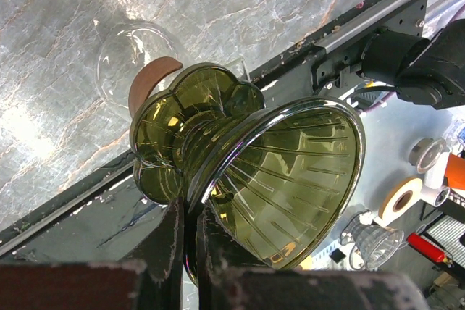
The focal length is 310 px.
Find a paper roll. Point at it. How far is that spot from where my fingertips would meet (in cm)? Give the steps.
Where the fingertips would meet: at (191, 202), depth ~ 14.9 cm
Paper roll: at (404, 195), depth ~ 70.1 cm
Ahead = object depth - fingertip depth = 70.1 - 14.9 = 55.2 cm
Right of the fingertips ~ 47.4 cm
Down from the fingertips ~ 5.5 cm
Distance = sqrt(ahead**2 + right**2 + down**2) = sqrt(55.2**2 + 47.4**2 + 5.5**2) = 73.0 cm
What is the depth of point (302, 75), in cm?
40.0
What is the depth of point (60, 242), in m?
0.354
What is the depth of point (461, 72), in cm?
31.4
